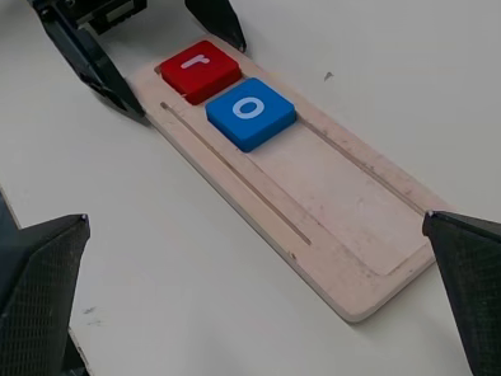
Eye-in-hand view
Q1. Before I do anything, I need to know how wide the blue block at pixel (x=251, y=113) is. [inches] Reply in plain English.
A1. Around 1.3in across.

Q2. the red block at pixel (x=202, y=70), width
[inches] Reply in plain English.
A2. Approximately 1.3in.

Q3. distance from the red block at pixel (x=202, y=70) to the blue block at pixel (x=251, y=113) (inches)? Reply in plain English.
A3. Roughly 1.7in.

